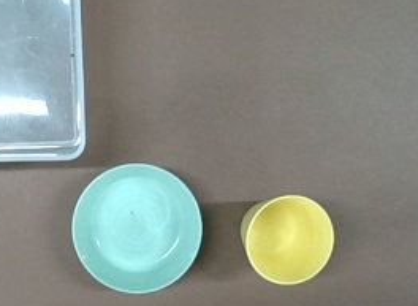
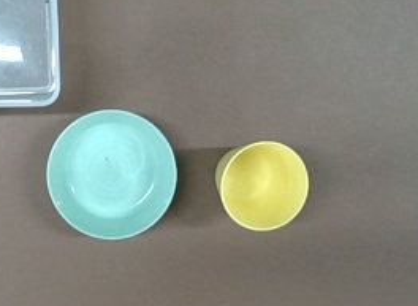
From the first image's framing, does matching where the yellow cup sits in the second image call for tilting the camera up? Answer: No.
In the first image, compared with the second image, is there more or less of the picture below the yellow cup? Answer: Less.
